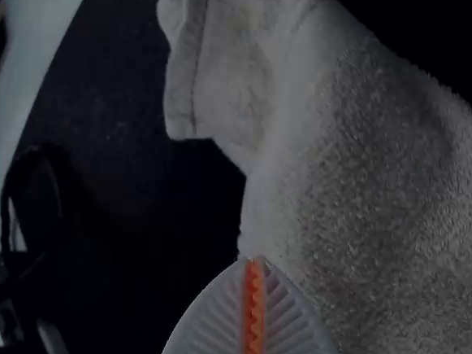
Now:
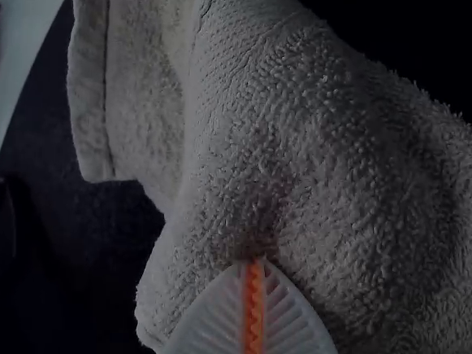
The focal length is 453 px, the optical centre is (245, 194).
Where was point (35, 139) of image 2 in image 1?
[71, 110]
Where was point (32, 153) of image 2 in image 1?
[68, 122]
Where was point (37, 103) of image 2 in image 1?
[71, 77]
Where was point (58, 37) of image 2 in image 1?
[89, 17]
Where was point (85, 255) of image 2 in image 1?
[139, 208]
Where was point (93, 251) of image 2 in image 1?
[148, 204]
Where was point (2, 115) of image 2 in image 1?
[22, 90]
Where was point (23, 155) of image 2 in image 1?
[57, 125]
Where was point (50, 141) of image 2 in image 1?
[91, 110]
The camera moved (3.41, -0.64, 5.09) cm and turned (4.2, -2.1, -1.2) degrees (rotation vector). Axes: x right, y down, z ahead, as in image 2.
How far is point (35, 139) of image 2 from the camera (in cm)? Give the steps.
Match in image 1: (71, 110)
Lens distortion: too large to triangulate
Depth ≈ 34.7 cm
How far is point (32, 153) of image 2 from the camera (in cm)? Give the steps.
Match in image 1: (68, 122)
Lens distortion: too large to triangulate
Depth ≈ 34.7 cm
